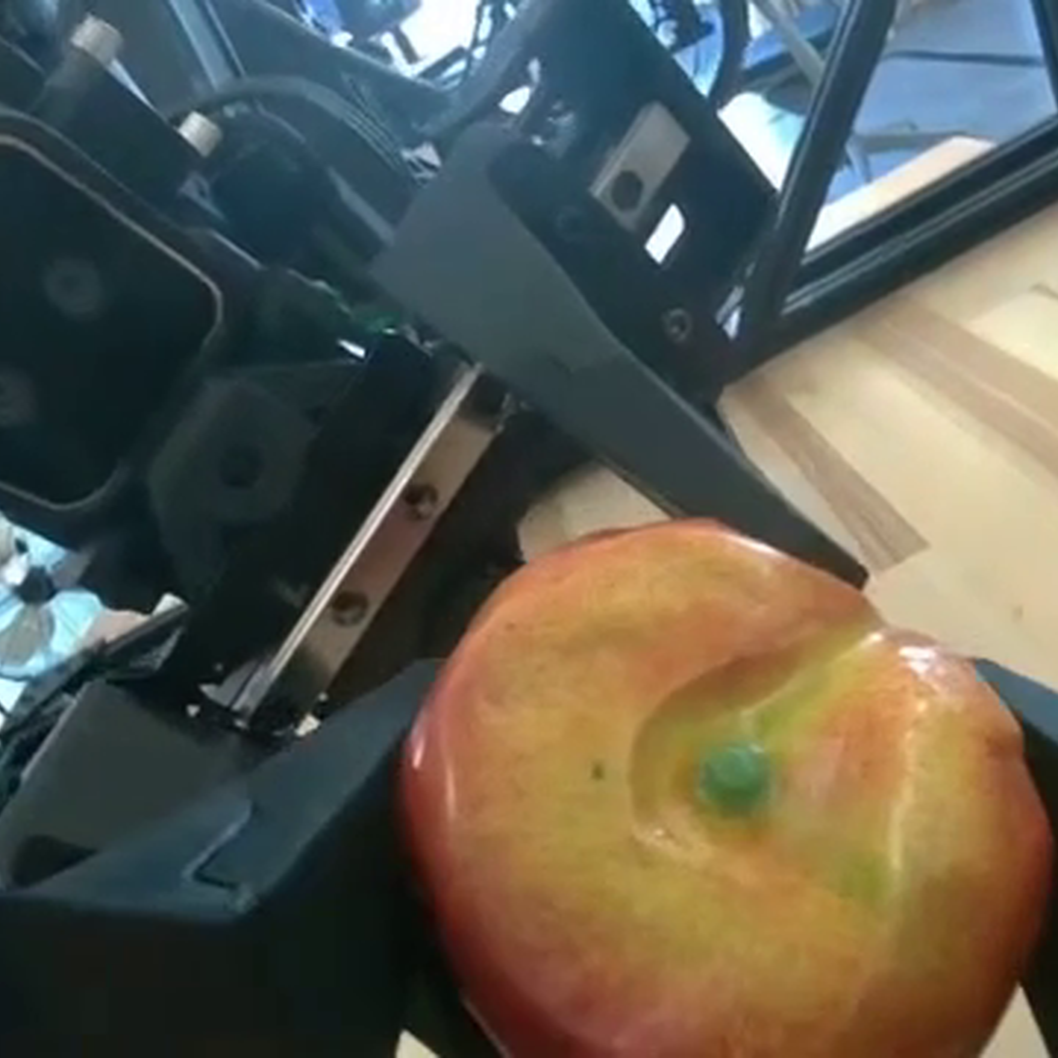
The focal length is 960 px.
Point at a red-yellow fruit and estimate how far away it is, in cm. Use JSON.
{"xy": [730, 839], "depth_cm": 7.3}
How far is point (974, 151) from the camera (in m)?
0.626
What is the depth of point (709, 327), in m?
0.160
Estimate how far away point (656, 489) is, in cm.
10.3
